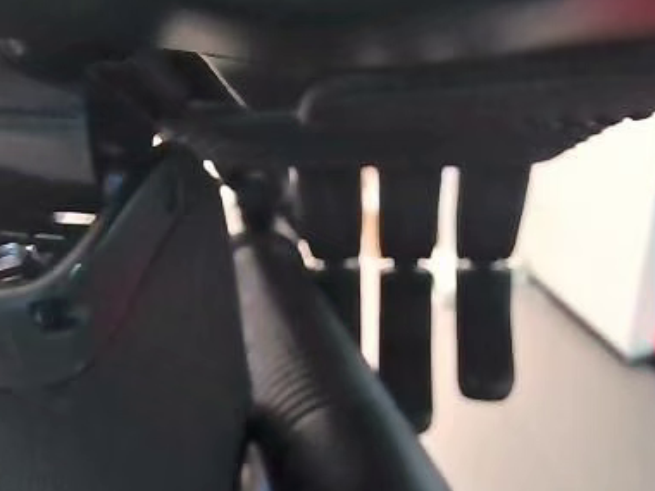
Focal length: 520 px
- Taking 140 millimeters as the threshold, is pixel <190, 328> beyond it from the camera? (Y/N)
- N
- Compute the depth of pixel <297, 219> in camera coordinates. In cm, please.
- Roughly 12.7 centimeters from the viewpoint.
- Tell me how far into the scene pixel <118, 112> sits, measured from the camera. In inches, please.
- About 2.6 inches from the camera.
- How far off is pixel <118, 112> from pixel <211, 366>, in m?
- Best guess: 0.035 meters.
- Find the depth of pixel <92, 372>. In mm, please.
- That's 61 millimeters.
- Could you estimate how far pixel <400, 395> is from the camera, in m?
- 0.134 meters from the camera.
